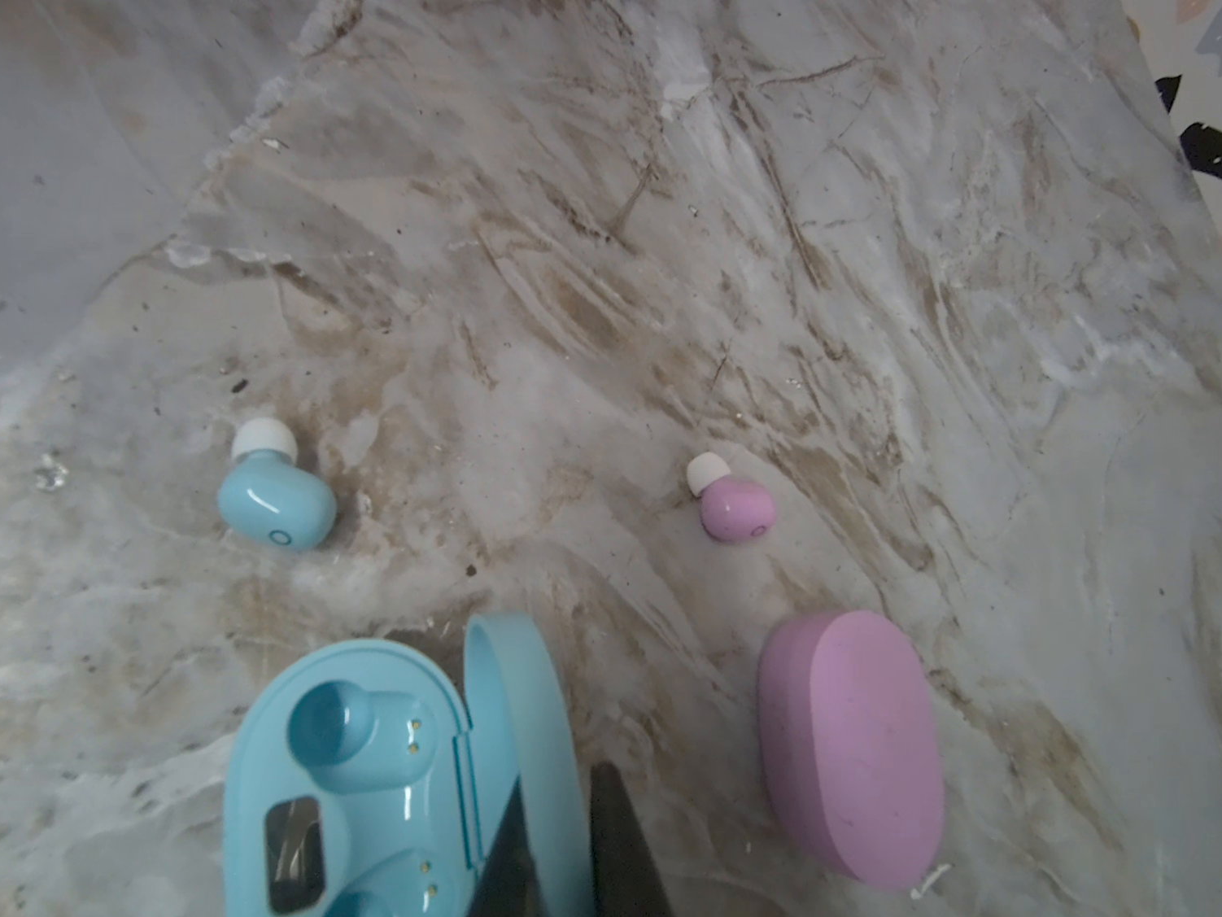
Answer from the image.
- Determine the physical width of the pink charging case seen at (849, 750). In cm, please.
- 4.3 centimeters
